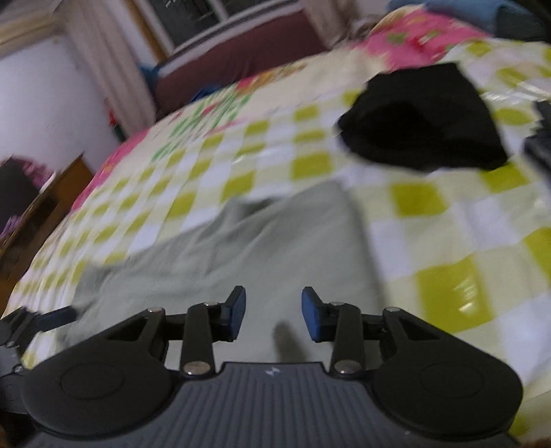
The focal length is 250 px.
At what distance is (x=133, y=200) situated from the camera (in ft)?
1.763

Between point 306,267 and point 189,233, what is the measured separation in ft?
0.553

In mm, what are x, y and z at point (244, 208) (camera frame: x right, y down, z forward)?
(-28, -24, 285)

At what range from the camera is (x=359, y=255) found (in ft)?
0.604

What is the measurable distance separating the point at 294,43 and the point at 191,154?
1653 mm

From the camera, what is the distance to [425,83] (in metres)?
0.252

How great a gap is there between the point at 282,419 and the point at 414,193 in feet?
0.811

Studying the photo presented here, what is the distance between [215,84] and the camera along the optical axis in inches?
73.16

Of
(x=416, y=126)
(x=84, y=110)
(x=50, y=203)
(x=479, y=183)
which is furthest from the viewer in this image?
(x=84, y=110)

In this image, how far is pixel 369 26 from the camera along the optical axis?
1286mm

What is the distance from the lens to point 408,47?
473 mm

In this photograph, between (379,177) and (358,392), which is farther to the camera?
(379,177)

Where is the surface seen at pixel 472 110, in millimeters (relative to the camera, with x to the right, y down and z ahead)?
(242, -143, 211)

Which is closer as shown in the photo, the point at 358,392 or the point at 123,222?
the point at 358,392

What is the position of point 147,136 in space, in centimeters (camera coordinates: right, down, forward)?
(-58.8, -44.8, 108.0)

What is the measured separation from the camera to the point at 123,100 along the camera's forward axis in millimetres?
1923

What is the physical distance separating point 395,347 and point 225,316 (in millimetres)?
62

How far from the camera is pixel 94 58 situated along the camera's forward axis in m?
1.599

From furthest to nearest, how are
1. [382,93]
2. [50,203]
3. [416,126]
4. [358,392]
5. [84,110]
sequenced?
[84,110]
[50,203]
[382,93]
[416,126]
[358,392]

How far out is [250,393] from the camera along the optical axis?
46 millimetres

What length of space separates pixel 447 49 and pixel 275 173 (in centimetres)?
50.1

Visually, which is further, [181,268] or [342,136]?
[342,136]

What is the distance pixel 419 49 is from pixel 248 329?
27.61 inches
